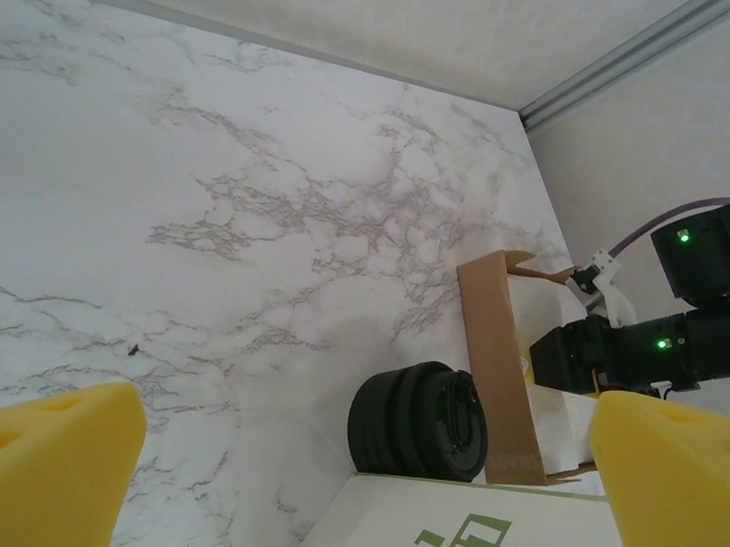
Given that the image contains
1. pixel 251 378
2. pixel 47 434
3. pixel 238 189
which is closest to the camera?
pixel 47 434

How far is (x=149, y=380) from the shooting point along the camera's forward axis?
248 mm

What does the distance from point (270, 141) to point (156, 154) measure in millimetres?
92

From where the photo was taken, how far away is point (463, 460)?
290 millimetres

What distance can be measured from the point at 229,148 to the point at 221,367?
159 mm

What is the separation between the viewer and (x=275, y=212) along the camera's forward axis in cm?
33.5

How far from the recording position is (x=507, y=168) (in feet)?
1.93

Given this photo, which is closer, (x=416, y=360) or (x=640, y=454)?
(x=640, y=454)

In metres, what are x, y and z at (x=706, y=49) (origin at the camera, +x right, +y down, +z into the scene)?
(0.430, -0.279, 0.555)

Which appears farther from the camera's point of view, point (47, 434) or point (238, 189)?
point (238, 189)

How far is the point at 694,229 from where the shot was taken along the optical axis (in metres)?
0.33

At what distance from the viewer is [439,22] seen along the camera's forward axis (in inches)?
17.75

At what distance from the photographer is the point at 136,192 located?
27.4 centimetres

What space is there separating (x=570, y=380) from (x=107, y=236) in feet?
1.24

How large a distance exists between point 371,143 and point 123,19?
0.22 meters

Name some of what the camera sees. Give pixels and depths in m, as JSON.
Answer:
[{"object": "squat black cylinder", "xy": [418, 424], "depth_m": 0.280}]

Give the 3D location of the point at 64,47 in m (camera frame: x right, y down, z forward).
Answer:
(-0.185, -0.139, 0.273)

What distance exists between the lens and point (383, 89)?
0.47 metres
